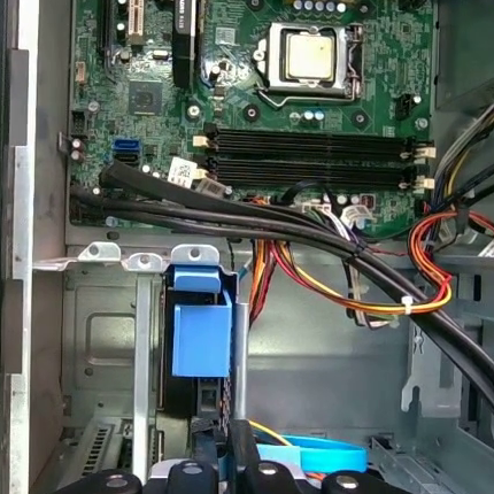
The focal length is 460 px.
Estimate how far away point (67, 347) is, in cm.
31.3
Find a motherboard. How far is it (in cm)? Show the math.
Position in the image: (231, 86)
Edge pixels: (72, 94), (430, 107)
Apparent size = √((430 - 72)² + (107 - 94)²) = 358 px
Physical size ≈ 24.5 cm
Distance from the camera = focal length × physical size / apparent size = 460 × 24.5 / 358 = 31.5 cm
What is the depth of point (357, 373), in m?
0.331
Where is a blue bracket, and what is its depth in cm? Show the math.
Position in the image: (202, 326)
Edge pixels: (202, 377), (203, 267)
Apparent size = √((203 - 202)² + (377 - 267)²) = 110 px
Physical size ≈ 4.0 cm
Distance from the camera = focal length × physical size / apparent size = 460 × 4.0 / 110 = 16.7 cm
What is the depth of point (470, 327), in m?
0.324
